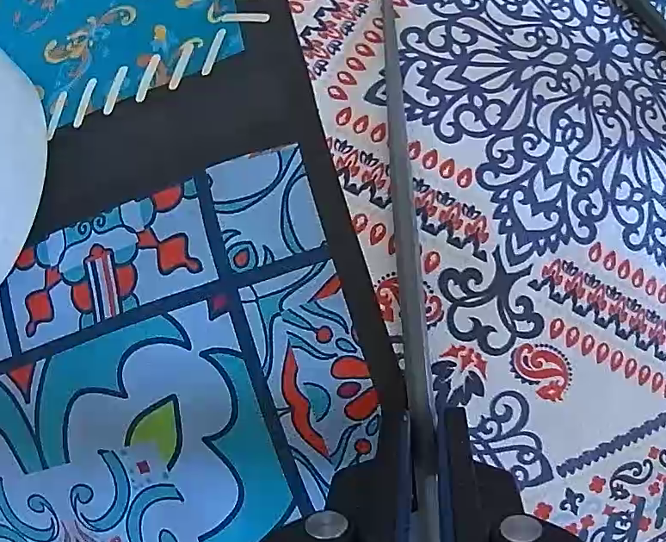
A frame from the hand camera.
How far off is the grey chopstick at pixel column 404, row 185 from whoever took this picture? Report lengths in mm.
132 mm.
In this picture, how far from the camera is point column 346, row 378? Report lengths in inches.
5.0 in.
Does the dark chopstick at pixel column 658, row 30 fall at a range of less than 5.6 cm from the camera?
No.
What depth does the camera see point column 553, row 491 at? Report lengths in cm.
12.2 cm.
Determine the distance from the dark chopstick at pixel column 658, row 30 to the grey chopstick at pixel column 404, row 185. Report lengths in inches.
4.2 in.
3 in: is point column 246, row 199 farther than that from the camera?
Yes.
